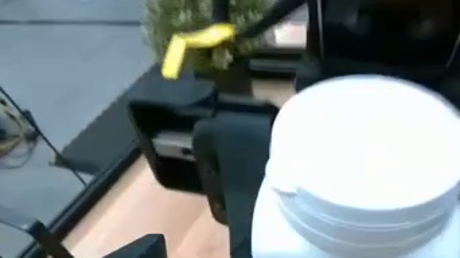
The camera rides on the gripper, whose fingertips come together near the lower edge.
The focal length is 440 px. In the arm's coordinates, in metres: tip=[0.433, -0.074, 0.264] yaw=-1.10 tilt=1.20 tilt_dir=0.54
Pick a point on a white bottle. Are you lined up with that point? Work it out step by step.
White bottle: pixel (359, 230)
Going straight down, the gripper lands at: (312, 255)
Error right in the picture: about 0.011 m
Error up in the picture: about -0.014 m (as if seen from straight overhead; perspective puts the point's pixel above the landing spot)
Picture right, in the arm's axes = (cos(yaw), sin(yaw)) = (cos(-1.10), sin(-1.10)) = (0.454, -0.891)
Picture up, in the arm's axes = (-sin(yaw), cos(yaw)) = (0.891, 0.454)
Move = error right * picture right + error up * picture up = 0.011 * (0.454, -0.891) + (-0.014) * (0.891, 0.454) = (-0.007, -0.016) m
Goal = tip + move = (0.433, -0.074) + (-0.007, -0.016) = (0.426, -0.090) m
Distance to move = sqrt((-0.007)^2 + (-0.016)^2) = 0.017 m
Lined up (within 0.02 m)? 0.017 < 0.02, so yes
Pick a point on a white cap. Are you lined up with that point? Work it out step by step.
White cap: pixel (371, 139)
Going straight down, the gripper lands at: (312, 255)
Error right in the picture: about 0.016 m
Error up in the picture: about 0.001 m
Picture right, in the arm's axes = (cos(yaw), sin(yaw)) = (cos(-1.10), sin(-1.10)) = (0.454, -0.891)
Picture up, in the arm's axes = (-sin(yaw), cos(yaw)) = (0.891, 0.454)
Move = error right * picture right + error up * picture up = 0.016 * (0.454, -0.891) + 0.001 * (0.891, 0.454) = (0.008, -0.014) m
Goal = tip + move = (0.433, -0.074) + (0.008, -0.014) = (0.441, -0.088) m
Distance to move = sqrt(0.008^2 + (-0.014)^2) = 0.016 m
Lined up (within 0.02 m)? 0.016 < 0.02, so yes
